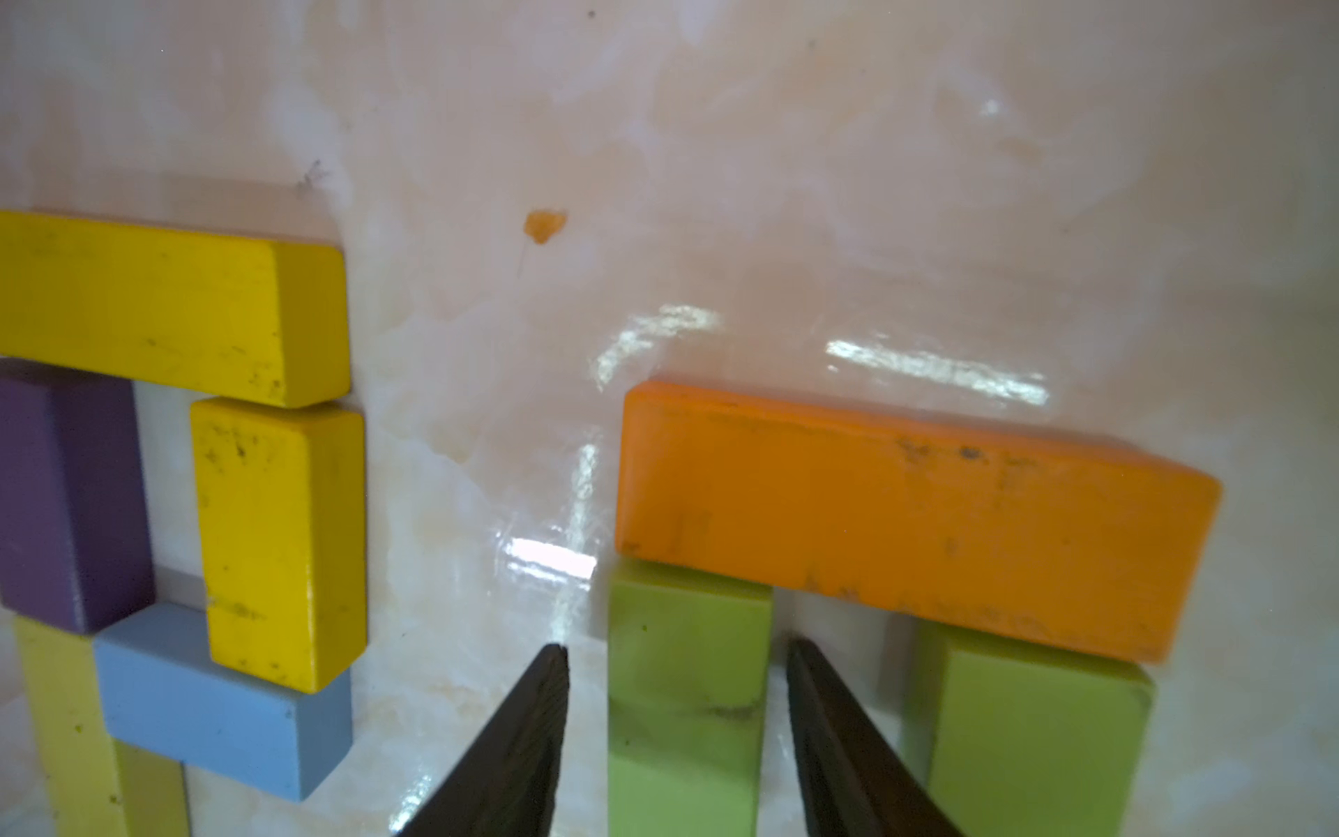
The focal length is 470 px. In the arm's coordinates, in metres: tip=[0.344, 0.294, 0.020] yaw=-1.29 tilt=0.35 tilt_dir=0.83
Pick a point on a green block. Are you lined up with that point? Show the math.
Green block: pixel (690, 623)
Going straight down, the gripper lands at: (671, 677)
Offset right in the picture: about 0.004 m
Offset up in the picture: about 0.015 m
Picture right, in the arm's axes = (cos(yaw), sin(yaw)) = (cos(-1.29), sin(-1.29)) = (0.277, -0.961)
Picture up, in the arm's axes = (-sin(yaw), cos(yaw)) = (0.961, 0.277)
Move = offset right * picture right + offset up * picture up = 0.004 * (0.277, -0.961) + 0.015 * (0.961, 0.277) = (0.016, 0.000) m
Target = tip + move = (0.344, 0.294) + (0.016, 0.000) = (0.360, 0.294) m
Length of the move = sqrt(0.016^2 + 0.000^2) = 0.016 m
Lined up (within 0.02 m)? 0.016 < 0.02, so yes
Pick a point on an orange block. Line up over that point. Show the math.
Orange block: pixel (997, 530)
Going straight down, the gripper lands at: (671, 677)
Offset right in the picture: about 0.053 m
Offset up in the picture: about 0.037 m
Picture right, in the arm's axes = (cos(yaw), sin(yaw)) = (cos(-1.29), sin(-1.29)) = (0.277, -0.961)
Picture up, in the arm's axes = (-sin(yaw), cos(yaw)) = (0.961, 0.277)
Move = offset right * picture right + offset up * picture up = 0.053 * (0.277, -0.961) + 0.037 * (0.961, 0.277) = (0.050, -0.041) m
Target = tip + move = (0.344, 0.294) + (0.050, -0.041) = (0.394, 0.253) m
Length of the move = sqrt(0.050^2 + (-0.041)^2) = 0.065 m
Already lined up (within 0.02 m)? 0.065 >= 0.02, so no
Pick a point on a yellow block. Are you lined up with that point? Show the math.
Yellow block: pixel (220, 315)
Going straight down, the gripper lands at: (671, 677)
Offset right in the picture: about -0.089 m
Offset up in the picture: about 0.067 m
Picture right, in the arm's axes = (cos(yaw), sin(yaw)) = (cos(-1.29), sin(-1.29)) = (0.277, -0.961)
Picture up, in the arm's axes = (-sin(yaw), cos(yaw)) = (0.961, 0.277)
Move = offset right * picture right + offset up * picture up = -0.089 * (0.277, -0.961) + 0.067 * (0.961, 0.277) = (0.040, 0.104) m
Target = tip + move = (0.344, 0.294) + (0.040, 0.104) = (0.384, 0.398) m
Length of the move = sqrt(0.040^2 + 0.104^2) = 0.111 m
Lined up (within 0.02 m)? 0.111 >= 0.02, so no
